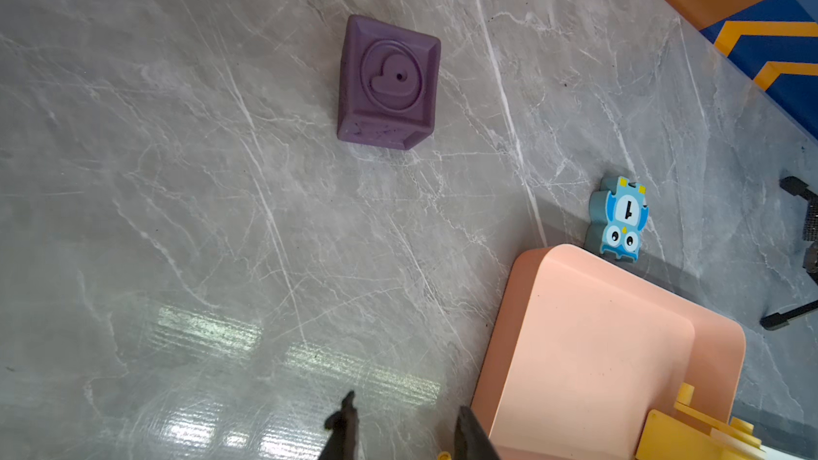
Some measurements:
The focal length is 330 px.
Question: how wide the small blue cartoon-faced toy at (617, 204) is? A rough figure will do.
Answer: 2 inches.

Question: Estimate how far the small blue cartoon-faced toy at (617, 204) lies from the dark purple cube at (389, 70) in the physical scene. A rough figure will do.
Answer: 9 inches.

